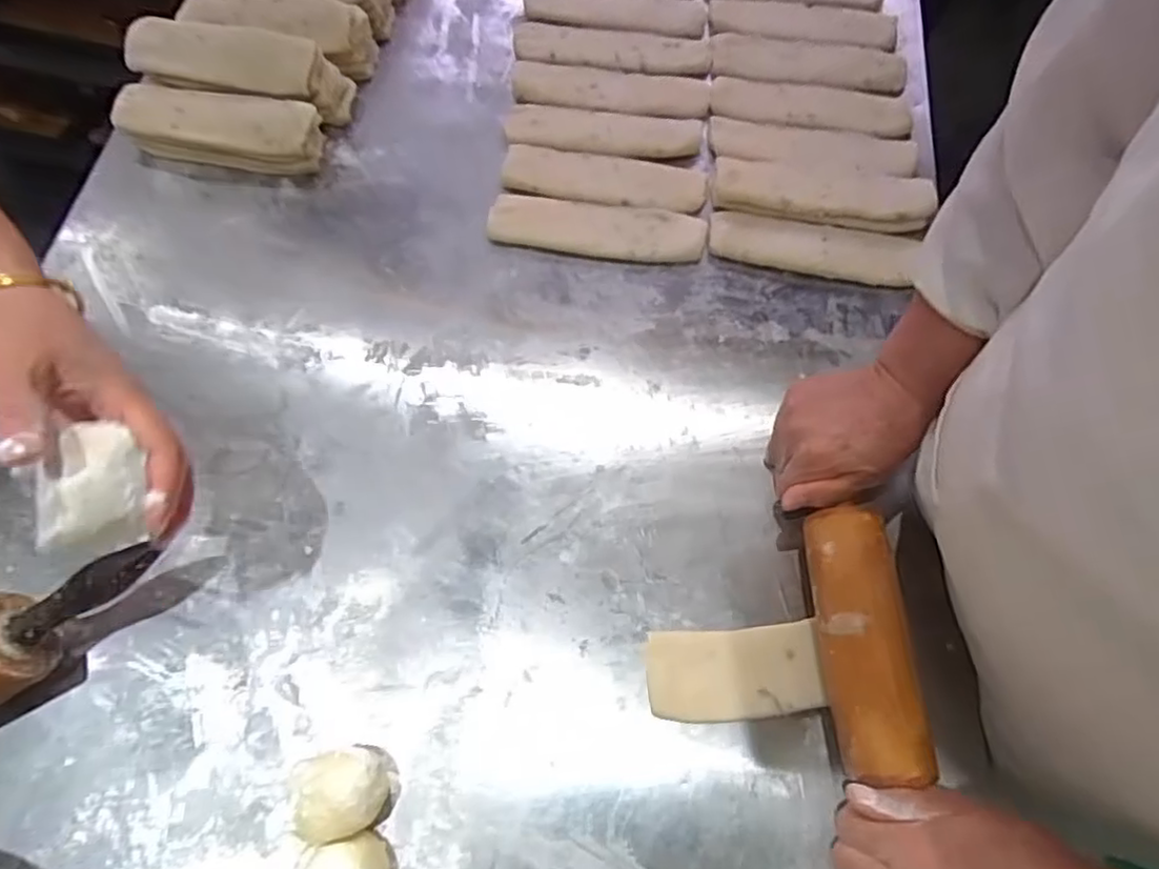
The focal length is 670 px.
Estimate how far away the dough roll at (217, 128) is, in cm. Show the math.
Edge pixels: (110, 117), (324, 142)
Physical span ≈ 20.5 cm
Span in pixels = √((324 - 110)² + (142 - 117)²) = 215 px
Depth = focal length × physical span / span in pixels = 670 × 20.5 / 215 = 63.9 cm
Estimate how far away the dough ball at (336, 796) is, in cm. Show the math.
Edge pixels: (290, 793), (392, 793)
Physical span ≈ 6.4 cm
Span in pixels = 392 - 290 = 102 px
Depth = focal length × physical span / span in pixels = 670 × 6.4 / 102 = 42.0 cm
